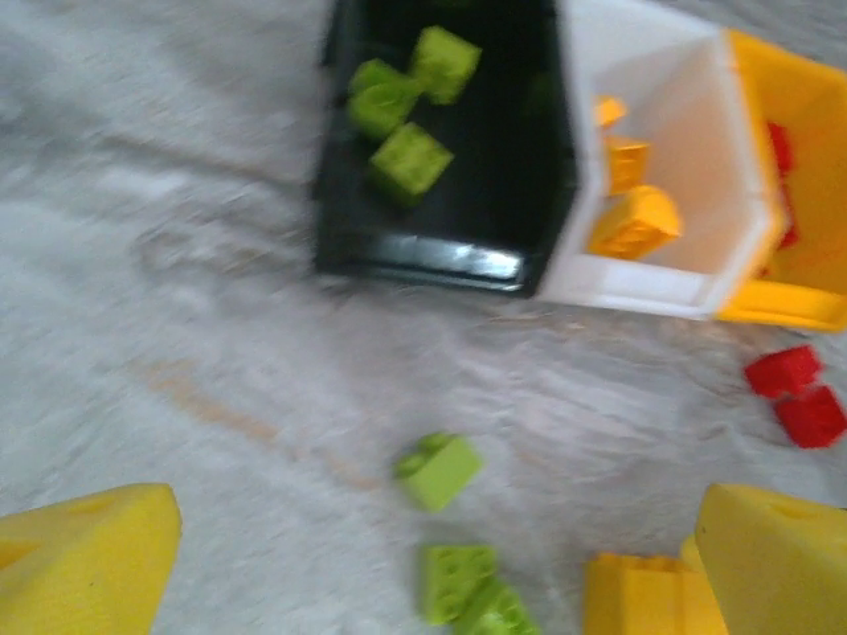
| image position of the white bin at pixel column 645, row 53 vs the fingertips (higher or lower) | Higher |
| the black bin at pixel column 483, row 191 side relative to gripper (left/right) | Right |
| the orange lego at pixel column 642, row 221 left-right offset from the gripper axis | Right by 0.119 m |
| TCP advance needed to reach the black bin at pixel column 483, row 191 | 0.254 m |
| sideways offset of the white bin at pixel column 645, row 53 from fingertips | Right by 0.134 m |
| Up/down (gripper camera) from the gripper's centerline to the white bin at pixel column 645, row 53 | Up |
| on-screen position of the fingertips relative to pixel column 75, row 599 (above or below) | Above |
